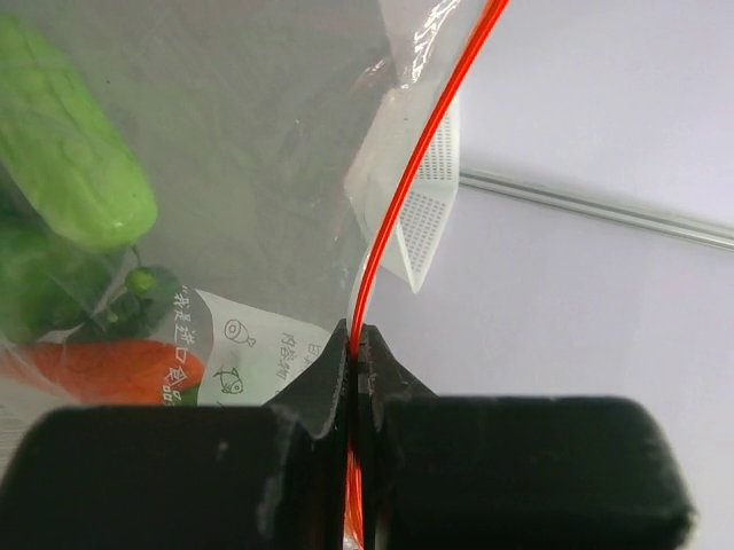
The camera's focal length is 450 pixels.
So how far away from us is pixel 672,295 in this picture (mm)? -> 804
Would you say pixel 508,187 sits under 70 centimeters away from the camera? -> No
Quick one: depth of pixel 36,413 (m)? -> 0.298
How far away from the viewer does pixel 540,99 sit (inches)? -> 25.9
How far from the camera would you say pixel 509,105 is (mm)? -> 699
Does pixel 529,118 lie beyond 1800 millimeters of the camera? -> No
